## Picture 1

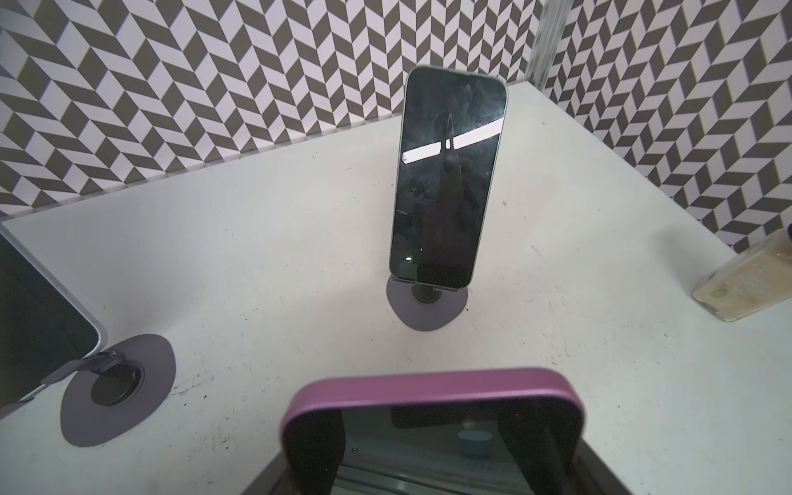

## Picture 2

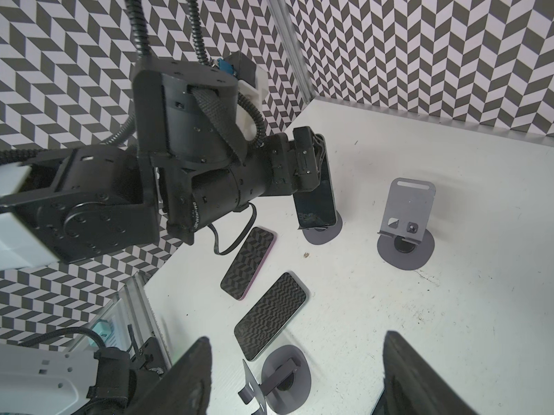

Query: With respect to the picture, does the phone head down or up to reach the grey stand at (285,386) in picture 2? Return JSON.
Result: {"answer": "down"}
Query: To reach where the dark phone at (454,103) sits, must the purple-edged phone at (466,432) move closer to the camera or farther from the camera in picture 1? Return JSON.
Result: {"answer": "farther"}
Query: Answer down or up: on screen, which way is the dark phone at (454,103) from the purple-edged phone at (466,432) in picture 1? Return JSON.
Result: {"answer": "up"}
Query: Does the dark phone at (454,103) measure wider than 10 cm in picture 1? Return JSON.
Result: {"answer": false}
